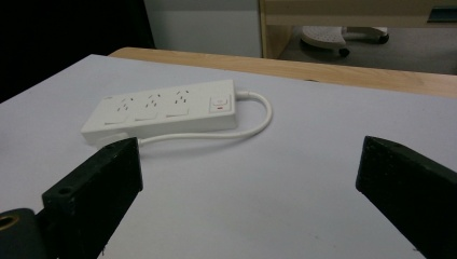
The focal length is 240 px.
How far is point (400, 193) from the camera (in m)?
0.075
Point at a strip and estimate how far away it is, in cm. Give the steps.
Location: (162, 110)
Edge pixels: (86, 121), (235, 103)
Apparent size = √((235 − 86)² + (121 − 103)²) = 150 px
Physical size ≈ 21.3 cm
Distance from the camera = focal length × physical size ÷ apparent size = 240 × 21.3 ÷ 150 = 34.1 cm
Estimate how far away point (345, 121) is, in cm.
28.5
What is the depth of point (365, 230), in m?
0.189
